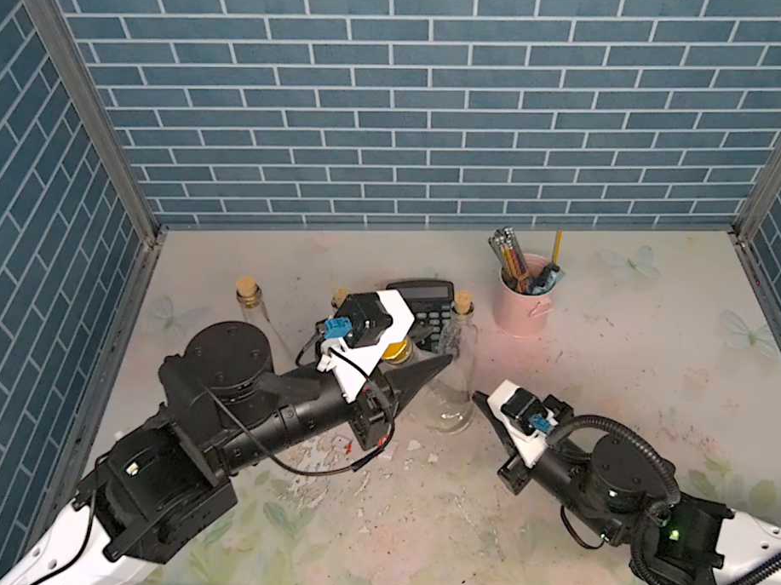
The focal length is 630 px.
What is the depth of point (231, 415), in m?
0.388
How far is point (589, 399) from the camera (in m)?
0.992
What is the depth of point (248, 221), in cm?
127.1
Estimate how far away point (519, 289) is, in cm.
102.8
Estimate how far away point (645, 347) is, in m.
1.064
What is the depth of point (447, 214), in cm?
125.3
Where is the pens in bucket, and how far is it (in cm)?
(503, 242), 97.2 cm
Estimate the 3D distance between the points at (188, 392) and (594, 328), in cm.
82.9
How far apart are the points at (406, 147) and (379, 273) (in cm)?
23.4
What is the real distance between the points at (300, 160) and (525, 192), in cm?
43.1
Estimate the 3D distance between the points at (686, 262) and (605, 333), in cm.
25.8
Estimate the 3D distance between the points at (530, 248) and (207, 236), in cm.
63.5
